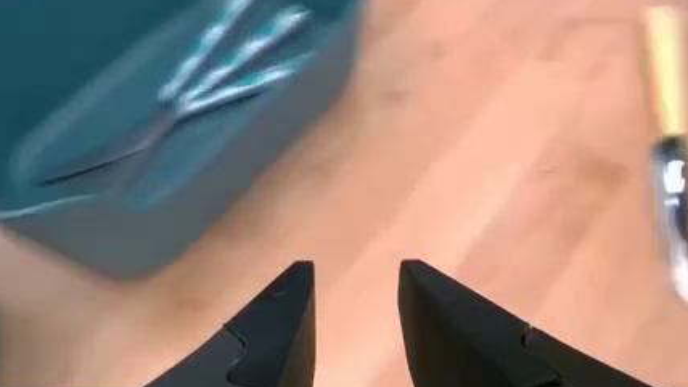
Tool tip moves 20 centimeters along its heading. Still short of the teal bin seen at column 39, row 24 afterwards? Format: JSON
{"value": true}
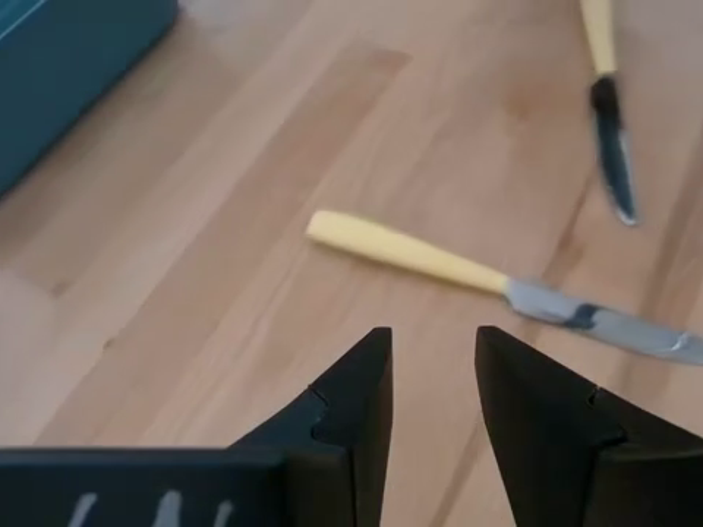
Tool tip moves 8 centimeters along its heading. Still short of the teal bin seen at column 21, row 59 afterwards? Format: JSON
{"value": true}
